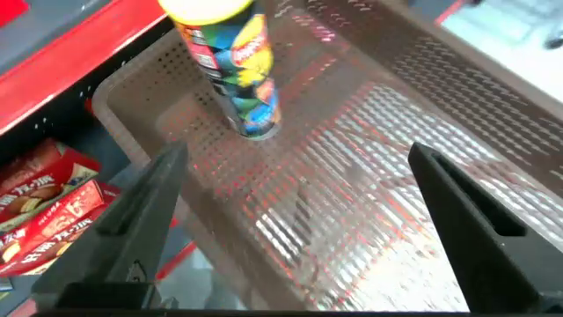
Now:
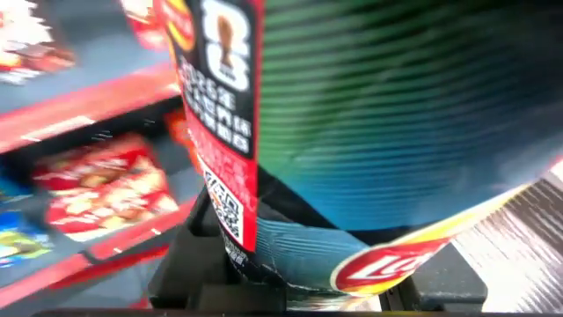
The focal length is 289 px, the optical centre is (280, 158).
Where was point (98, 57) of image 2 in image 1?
out of view
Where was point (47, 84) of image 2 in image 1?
out of view
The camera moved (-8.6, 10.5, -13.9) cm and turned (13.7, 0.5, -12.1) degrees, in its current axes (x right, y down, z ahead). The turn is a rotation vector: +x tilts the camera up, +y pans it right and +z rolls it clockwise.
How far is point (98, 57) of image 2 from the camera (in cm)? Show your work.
In image 1: out of view, so can't triangulate
Estimated depth ≈ 42.1 cm
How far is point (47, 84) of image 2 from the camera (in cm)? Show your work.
In image 1: out of view, so can't triangulate
Estimated depth ≈ 39.4 cm
